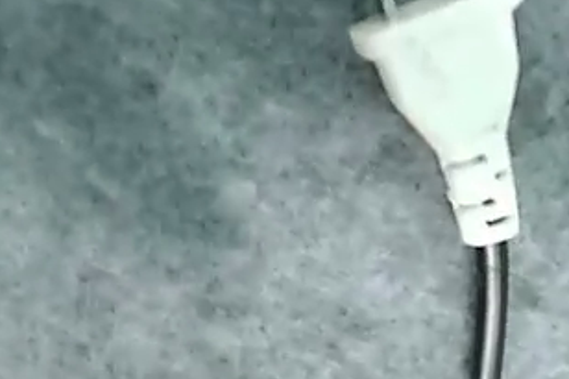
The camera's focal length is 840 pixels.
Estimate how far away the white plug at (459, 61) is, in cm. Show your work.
Actual span ≈ 2.2 cm
Edge pixels: (367, 59), (517, 63)
Apparent span = sqrt((517 - 367)^2 + (63 - 59)^2) = 150 px
Depth = focal length * actual span / apparent span = 840 * 2.2 / 150 = 12.3 cm
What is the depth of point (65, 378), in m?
0.153
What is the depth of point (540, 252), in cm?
14.9
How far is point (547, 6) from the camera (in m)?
0.134
